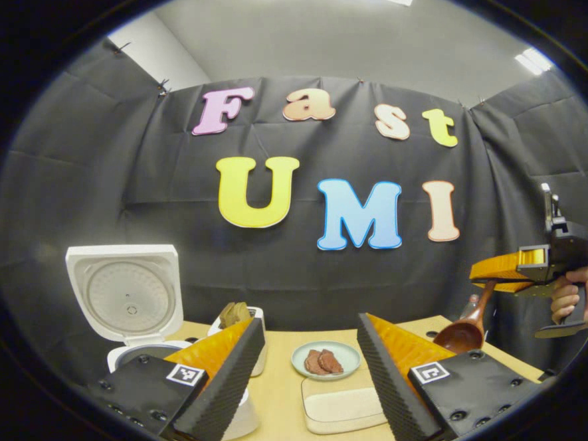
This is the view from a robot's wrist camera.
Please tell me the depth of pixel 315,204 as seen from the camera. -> 33.9 inches.
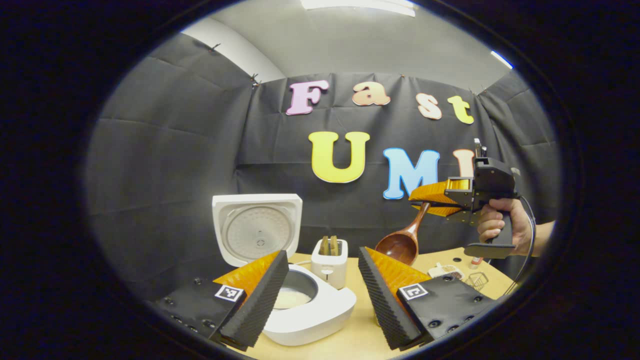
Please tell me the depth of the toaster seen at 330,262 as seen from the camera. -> 19.3 inches.
